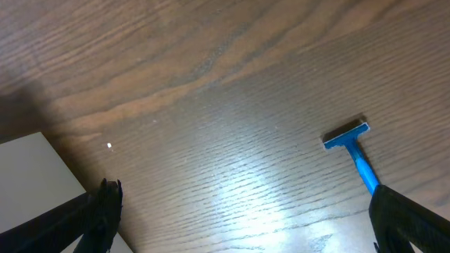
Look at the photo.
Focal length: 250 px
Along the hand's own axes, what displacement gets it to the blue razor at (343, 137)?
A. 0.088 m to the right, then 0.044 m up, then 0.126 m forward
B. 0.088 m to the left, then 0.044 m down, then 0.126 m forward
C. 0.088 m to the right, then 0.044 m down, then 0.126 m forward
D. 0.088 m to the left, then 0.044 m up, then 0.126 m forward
C

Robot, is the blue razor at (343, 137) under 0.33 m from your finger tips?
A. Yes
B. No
A

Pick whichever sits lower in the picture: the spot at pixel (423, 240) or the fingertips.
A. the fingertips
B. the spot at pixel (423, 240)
B

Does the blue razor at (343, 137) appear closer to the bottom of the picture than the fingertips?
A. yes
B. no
B

